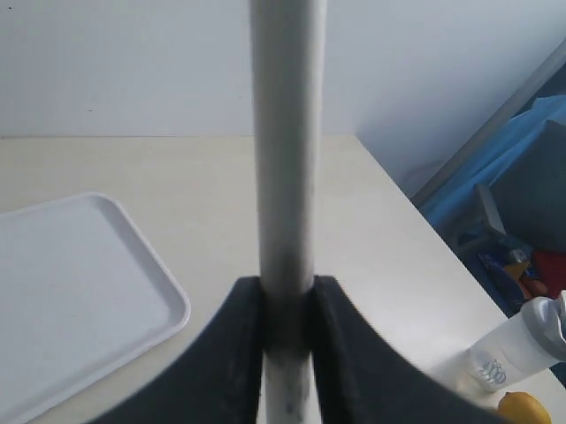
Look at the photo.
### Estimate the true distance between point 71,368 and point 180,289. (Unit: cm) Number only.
12.6

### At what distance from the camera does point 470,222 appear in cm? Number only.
132.0

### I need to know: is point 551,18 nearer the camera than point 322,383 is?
No.

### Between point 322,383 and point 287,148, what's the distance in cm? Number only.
5.2

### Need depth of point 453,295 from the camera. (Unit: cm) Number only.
69.2

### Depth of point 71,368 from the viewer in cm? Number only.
37.3

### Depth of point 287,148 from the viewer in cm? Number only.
8.3

